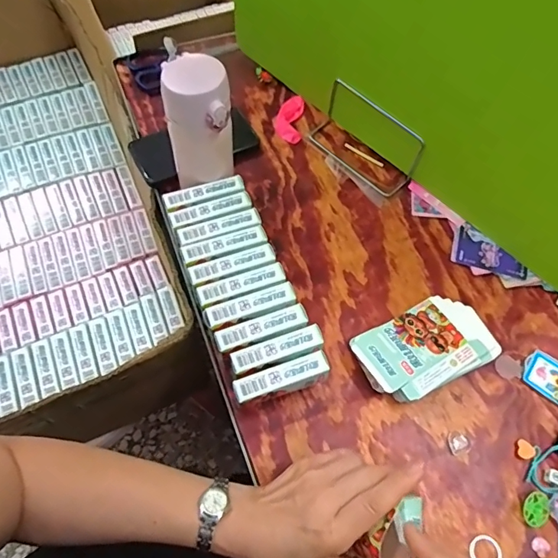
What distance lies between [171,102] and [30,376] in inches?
14.19

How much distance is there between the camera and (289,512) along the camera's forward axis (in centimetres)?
35.6

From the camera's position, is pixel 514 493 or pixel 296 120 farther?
pixel 296 120

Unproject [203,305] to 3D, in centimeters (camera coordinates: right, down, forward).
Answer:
(-7.7, 2.8, 48.0)

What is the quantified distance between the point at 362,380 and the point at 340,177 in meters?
0.28

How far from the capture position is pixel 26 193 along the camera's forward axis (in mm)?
767

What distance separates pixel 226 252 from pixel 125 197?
349 mm

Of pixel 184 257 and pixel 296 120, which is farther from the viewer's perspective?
pixel 296 120

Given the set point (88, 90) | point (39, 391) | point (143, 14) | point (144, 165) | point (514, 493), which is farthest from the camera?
point (143, 14)

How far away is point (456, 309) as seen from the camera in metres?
0.55

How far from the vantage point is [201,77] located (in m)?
0.45

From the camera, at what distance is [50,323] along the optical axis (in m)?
0.66

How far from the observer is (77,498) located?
0.37 metres

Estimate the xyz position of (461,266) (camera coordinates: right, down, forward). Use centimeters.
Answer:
(22.9, -1.5, 58.5)

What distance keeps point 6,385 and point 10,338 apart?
0.396ft

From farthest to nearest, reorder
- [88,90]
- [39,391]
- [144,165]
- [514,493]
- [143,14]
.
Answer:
[143,14] > [88,90] > [144,165] > [39,391] > [514,493]

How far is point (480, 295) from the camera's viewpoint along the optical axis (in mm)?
569

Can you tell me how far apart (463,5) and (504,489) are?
1.809 feet

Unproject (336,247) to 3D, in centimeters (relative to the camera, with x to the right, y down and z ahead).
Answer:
(7.3, -4.0, 59.1)

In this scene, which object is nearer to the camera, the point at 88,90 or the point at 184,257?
the point at 184,257

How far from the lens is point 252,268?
19.72 inches

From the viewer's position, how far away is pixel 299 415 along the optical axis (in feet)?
1.63

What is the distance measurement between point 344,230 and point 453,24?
28.7 cm
